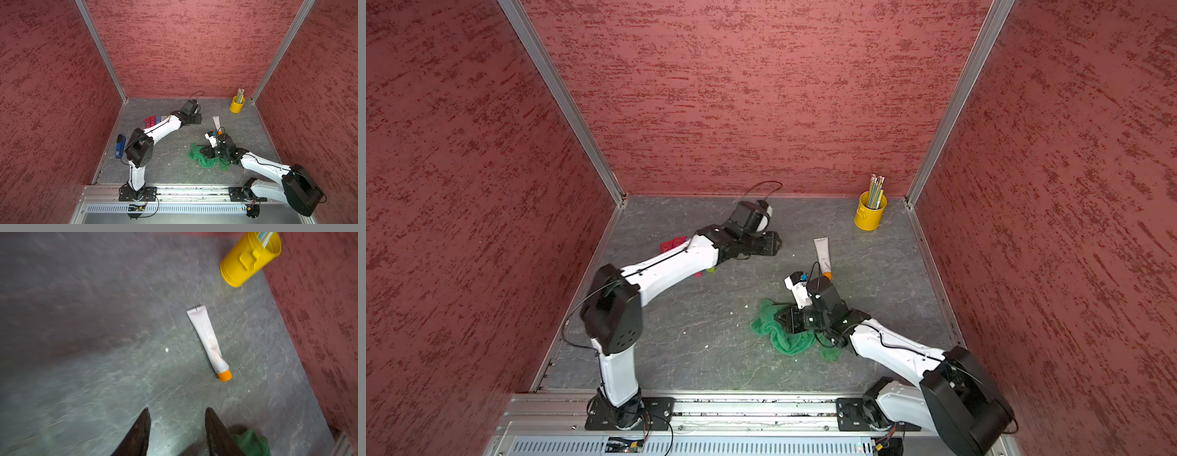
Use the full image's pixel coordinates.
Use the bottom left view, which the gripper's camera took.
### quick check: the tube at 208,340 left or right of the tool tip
right

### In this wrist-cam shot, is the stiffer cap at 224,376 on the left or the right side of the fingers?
right

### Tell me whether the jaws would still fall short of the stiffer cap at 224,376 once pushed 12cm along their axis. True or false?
true

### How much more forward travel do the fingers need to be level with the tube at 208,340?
192mm

